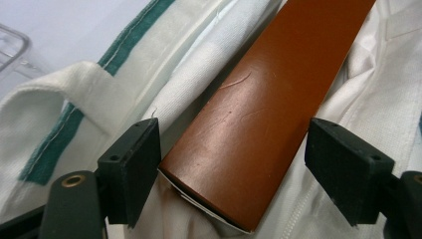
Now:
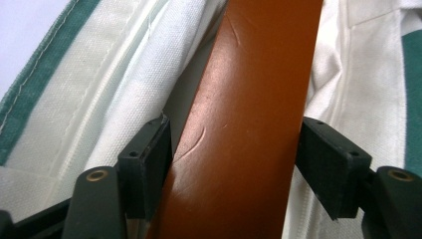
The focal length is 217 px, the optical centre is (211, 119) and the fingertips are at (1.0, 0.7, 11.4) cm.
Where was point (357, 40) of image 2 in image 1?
[393, 49]
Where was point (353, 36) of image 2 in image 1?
[389, 46]
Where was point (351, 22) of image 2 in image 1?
[388, 36]
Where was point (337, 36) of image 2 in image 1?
[375, 45]
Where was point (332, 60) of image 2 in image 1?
[368, 60]
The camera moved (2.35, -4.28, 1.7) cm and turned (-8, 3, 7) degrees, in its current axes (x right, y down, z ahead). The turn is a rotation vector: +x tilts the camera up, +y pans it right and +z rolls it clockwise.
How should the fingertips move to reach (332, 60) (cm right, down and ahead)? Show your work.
In image 1: (368, 60)
Lens distortion: small
With the camera's turn undone = (368, 60) rotated by (8, -3, -7) degrees = (349, 10)
Disparity in y = 10 - 60 = -50 px
Pixels from centre = 10 - 119 = -109 px
Depth = (focal length · move down - pixels from centre · move ahead) / disparity = (217 · (-4.28) - (-109) · 1.7) / (-50) = (-928.76 - (-185.3)) / (-50) = -743.46 / (-50) = 14.9 cm
Right of the camera ≈ 8.5 cm
Down from the camera ≈ -4.1 cm
From the fingertips = (right, down, depth) - fingertips = (8.5, -4.1, 14.9) - (1.0, 0.7, 11.4) = (7.5, -4.8, 3.5) cm
Would the fingertips close on that exact spot? no
